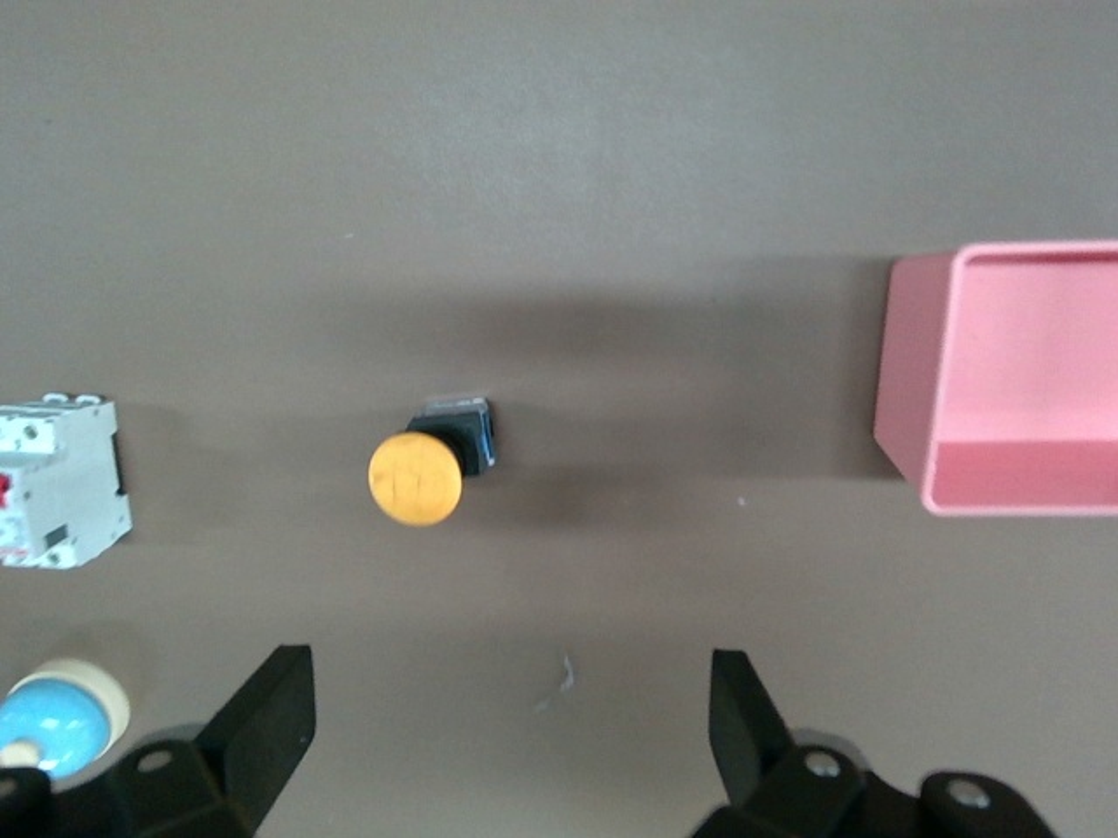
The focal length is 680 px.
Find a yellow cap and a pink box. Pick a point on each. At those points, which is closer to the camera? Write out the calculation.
Yellow cap: pixel (413, 467), depth ≈ 27.1 cm
Pink box: pixel (1000, 353), depth ≈ 32.9 cm
Depths: 27.1 < 32.9
Answer: yellow cap
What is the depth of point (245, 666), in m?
0.39
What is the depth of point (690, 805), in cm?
41.2
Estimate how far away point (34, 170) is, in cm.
31.8
